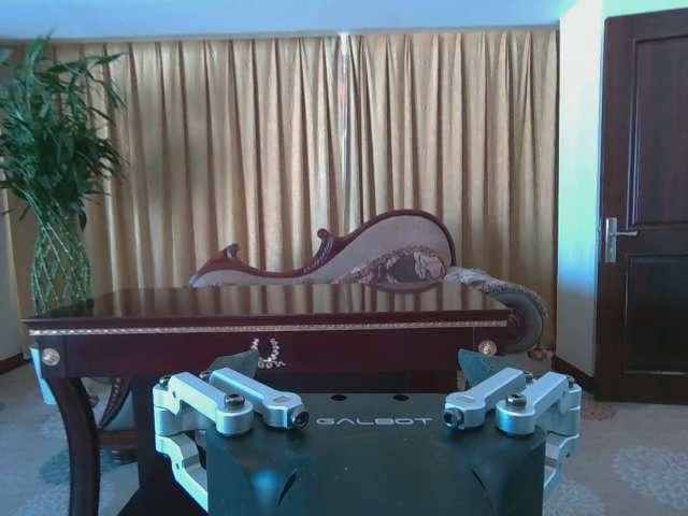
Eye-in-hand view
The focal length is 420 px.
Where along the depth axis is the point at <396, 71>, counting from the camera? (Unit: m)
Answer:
Around 3.08 meters.
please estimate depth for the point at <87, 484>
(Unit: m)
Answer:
Approximately 1.11 meters.
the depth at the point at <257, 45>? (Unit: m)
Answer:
3.03 meters.
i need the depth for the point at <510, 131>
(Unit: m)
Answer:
It's 3.10 meters away.
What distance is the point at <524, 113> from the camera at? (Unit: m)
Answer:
Roughly 3.10 meters from the viewpoint.
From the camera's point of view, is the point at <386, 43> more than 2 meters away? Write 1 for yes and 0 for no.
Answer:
1
